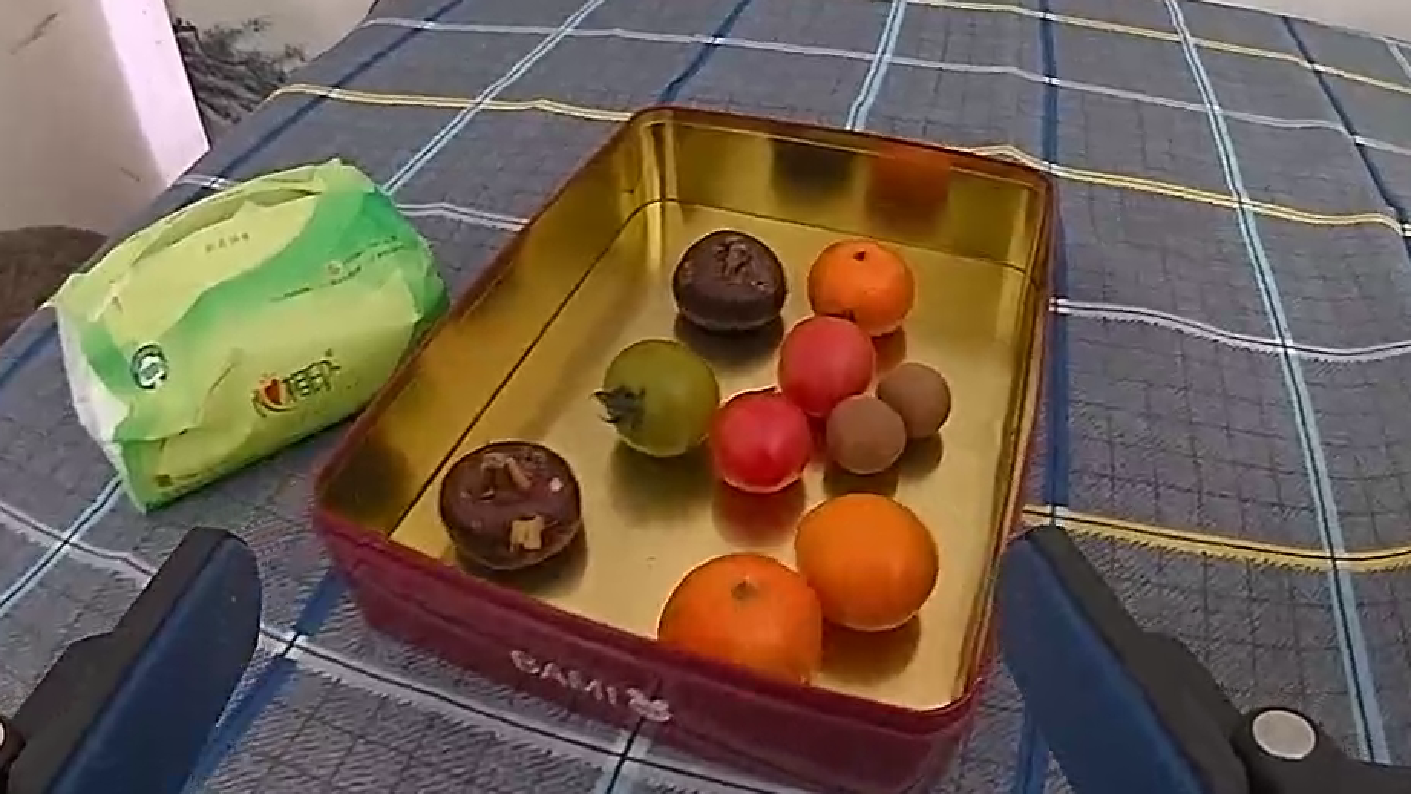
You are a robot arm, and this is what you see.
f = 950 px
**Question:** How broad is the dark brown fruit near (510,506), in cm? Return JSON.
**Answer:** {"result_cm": 4.0}

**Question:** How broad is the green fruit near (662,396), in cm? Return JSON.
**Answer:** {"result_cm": 3.6}

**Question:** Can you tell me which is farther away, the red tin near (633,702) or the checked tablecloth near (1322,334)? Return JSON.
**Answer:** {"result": "checked tablecloth"}

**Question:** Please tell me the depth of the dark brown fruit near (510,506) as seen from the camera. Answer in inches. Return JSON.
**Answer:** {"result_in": 10.3}

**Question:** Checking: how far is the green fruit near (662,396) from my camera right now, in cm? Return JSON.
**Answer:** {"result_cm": 28.6}

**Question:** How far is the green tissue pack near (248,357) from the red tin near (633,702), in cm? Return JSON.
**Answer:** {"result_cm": 16.4}

